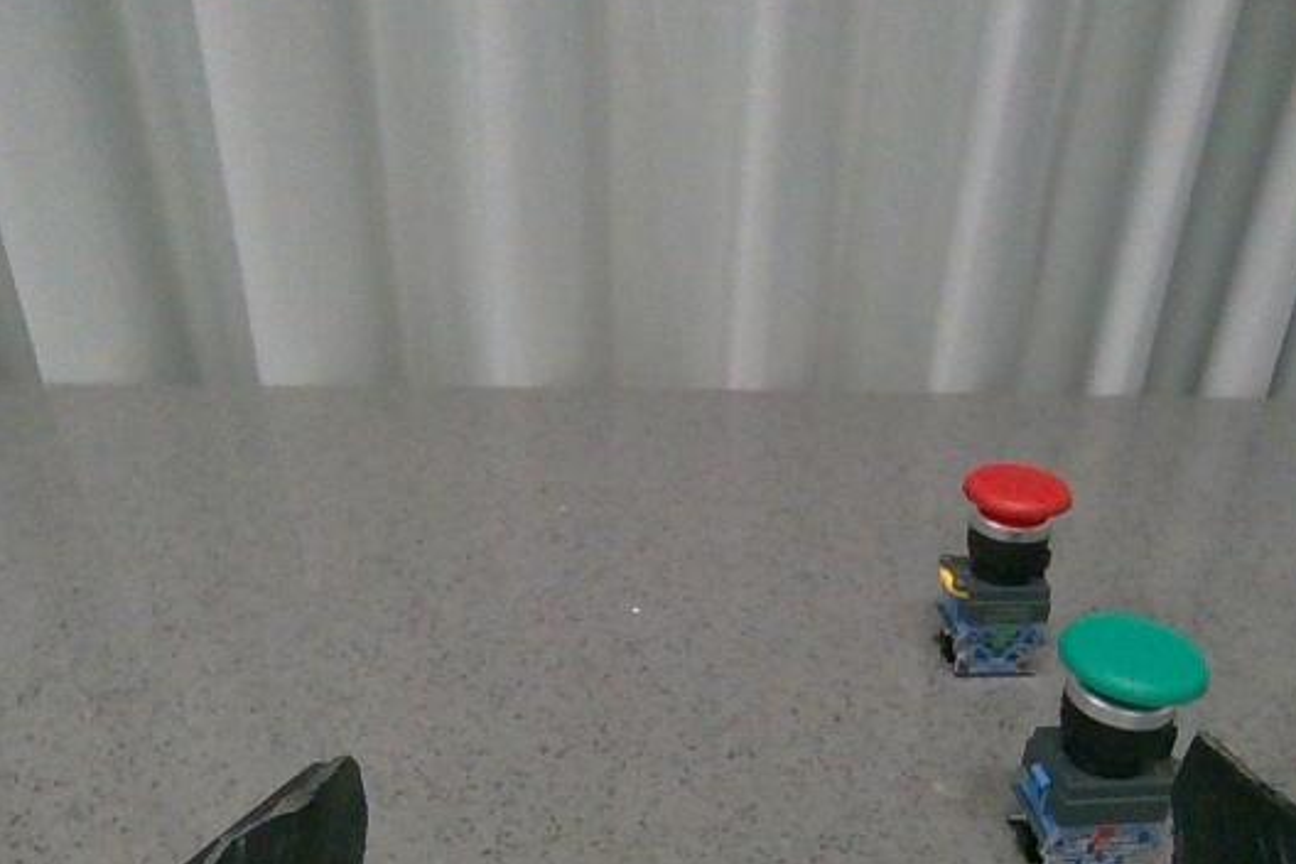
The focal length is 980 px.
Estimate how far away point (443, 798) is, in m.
0.32
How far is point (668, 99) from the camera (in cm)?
61.0
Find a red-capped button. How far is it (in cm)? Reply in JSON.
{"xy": [1014, 497], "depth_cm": 35.2}
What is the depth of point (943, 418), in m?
0.64
